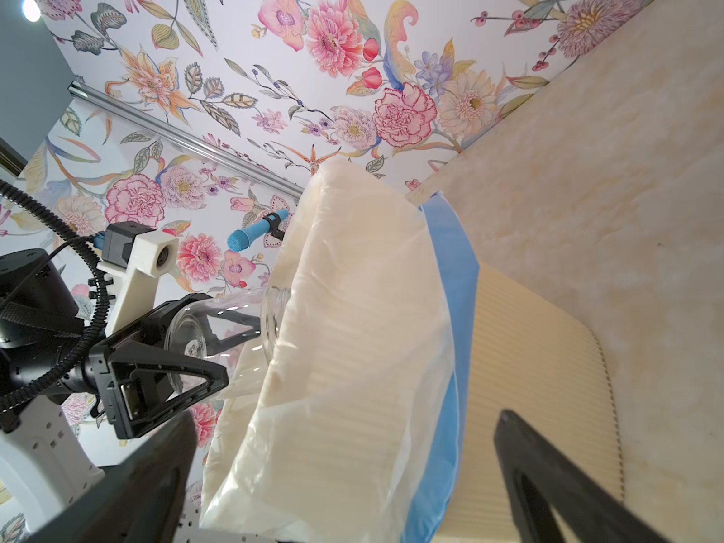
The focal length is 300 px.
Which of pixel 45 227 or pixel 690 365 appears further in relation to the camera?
pixel 45 227

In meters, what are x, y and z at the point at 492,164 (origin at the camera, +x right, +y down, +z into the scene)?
(0.235, -0.184, 0.562)

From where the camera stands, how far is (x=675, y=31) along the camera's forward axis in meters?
0.341

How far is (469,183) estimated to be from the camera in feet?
2.000

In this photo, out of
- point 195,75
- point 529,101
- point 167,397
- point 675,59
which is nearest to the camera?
point 167,397

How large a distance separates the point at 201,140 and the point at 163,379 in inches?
33.91

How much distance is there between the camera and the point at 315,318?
0.151m

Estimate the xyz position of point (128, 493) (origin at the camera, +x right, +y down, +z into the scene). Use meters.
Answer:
(-0.052, 0.046, 0.066)

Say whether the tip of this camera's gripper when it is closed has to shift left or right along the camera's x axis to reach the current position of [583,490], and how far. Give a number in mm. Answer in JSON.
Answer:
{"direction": "right", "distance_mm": 52}

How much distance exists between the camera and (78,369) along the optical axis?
24.3 cm

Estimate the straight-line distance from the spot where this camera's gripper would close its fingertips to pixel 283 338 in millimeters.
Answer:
60

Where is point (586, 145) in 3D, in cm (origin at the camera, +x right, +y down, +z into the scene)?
(28.3, -14.9, 39.6)

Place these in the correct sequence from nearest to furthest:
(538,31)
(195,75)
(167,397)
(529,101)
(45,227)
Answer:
(167,397) → (538,31) → (529,101) → (195,75) → (45,227)

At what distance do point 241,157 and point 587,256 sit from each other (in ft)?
2.965

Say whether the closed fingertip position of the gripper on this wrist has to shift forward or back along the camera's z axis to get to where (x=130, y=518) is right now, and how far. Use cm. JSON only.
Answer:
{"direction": "back", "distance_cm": 2.9}

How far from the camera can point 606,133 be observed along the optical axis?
0.376 meters

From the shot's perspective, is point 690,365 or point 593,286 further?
point 593,286

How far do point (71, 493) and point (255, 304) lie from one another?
11.15 inches

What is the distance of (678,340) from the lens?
260 millimetres

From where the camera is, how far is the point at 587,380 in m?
0.272

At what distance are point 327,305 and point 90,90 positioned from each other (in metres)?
1.098

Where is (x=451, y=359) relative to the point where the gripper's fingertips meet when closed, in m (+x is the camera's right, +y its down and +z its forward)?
(0.050, -0.006, 0.061)

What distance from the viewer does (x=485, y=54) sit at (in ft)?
1.563

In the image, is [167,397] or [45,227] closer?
[167,397]

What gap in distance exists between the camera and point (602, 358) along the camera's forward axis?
30.3 centimetres

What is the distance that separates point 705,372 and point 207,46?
32.87 inches

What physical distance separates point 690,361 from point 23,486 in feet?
1.949
